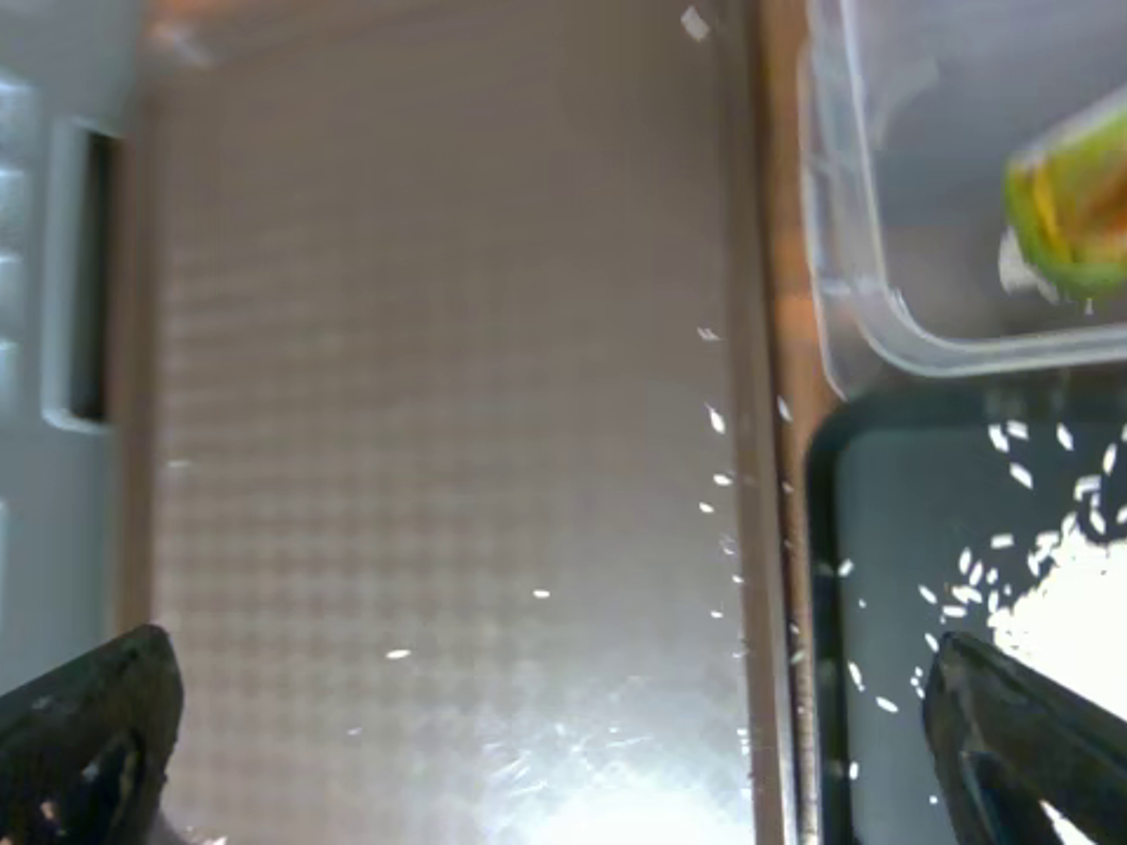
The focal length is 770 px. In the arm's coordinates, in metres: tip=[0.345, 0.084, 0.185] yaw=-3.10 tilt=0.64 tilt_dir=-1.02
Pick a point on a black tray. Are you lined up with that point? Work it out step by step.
Black tray: pixel (912, 491)
Spot straight below the gripper: (727, 579)
Error right in the picture ≈ 0.061 m
Error up in the picture ≈ 0.030 m
Picture right, in the arm's axes = (cos(yaw), sin(yaw)) = (cos(-3.10), sin(-3.10)) = (-0.999, -0.042)
Picture up, in the arm's axes = (-sin(yaw), cos(yaw)) = (0.042, -0.999)
Move = error right * picture right + error up * picture up = 0.061 * (-0.999, -0.042) + 0.030 * (0.042, -0.999) = (-0.060, -0.033) m
Goal = tip + move = (0.345, 0.084) + (-0.060, -0.033) = (0.285, 0.051) m
Distance to move = sqrt((-0.060)^2 + (-0.033)^2) = 0.068 m
Lined up (within 0.02 m)? 0.068 >= 0.02, so no
